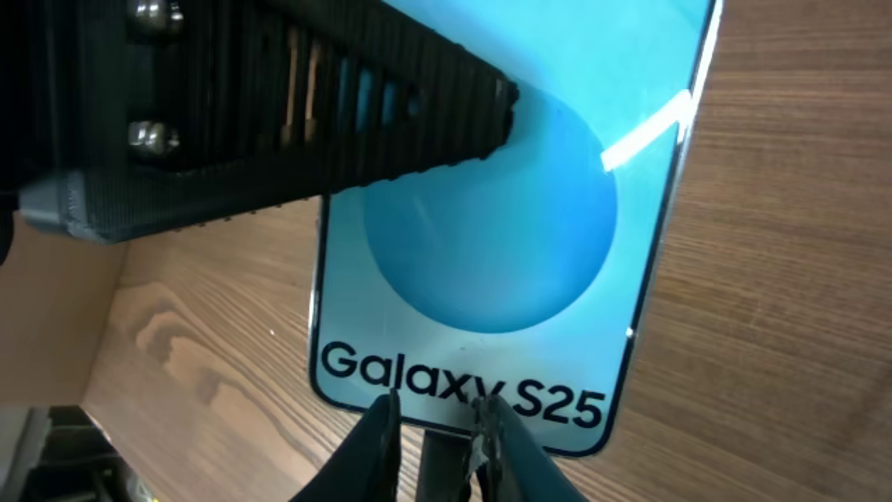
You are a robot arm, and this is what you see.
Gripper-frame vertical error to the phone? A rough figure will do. In end-effector coordinates, the vertical delta from the gripper's pointing axis to the phone is 3 cm up.
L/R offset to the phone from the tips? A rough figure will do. Lining my fingers up with the phone takes a sideways move of 1 cm to the right.
